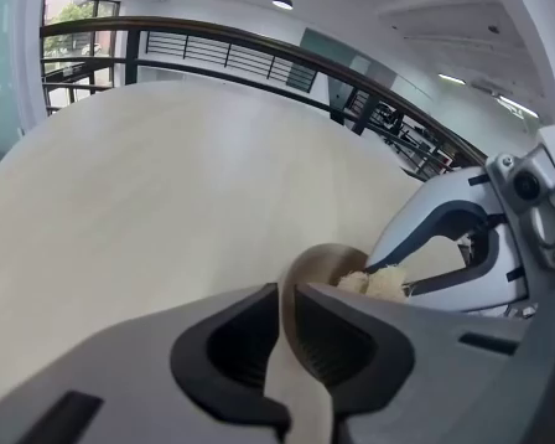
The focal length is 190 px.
<question>Can you tell if the scrubber @ (379, 280) is more than 7 centimeters away from the camera?
Options: No | Yes</question>
<answer>Yes</answer>
<question>How far away from the viewer does point (305, 98) sit?
Options: 34.5 centimeters | 53.6 centimeters | 83.3 centimeters | 129.4 centimeters</question>
<answer>83.3 centimeters</answer>
<question>Along the viewing direction, how far away is point (252, 53)?
Options: 92.5 centimeters | 200.1 centimeters | 433.0 centimeters</question>
<answer>433.0 centimeters</answer>
